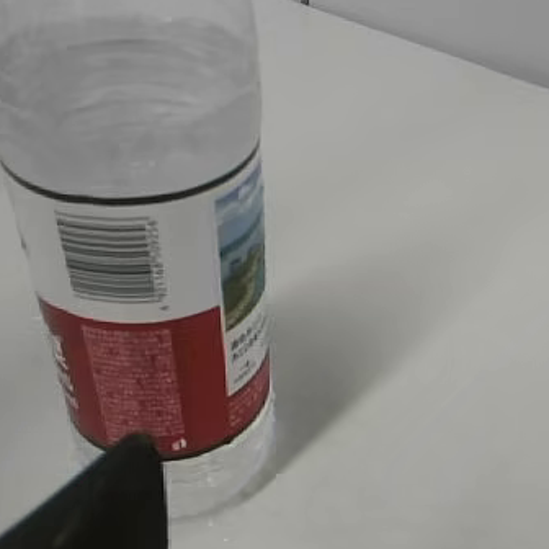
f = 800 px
to reach the bottle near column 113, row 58 the gripper should move how much each direction in its frame
0.054 m left / 0.052 m up / 0.079 m forward
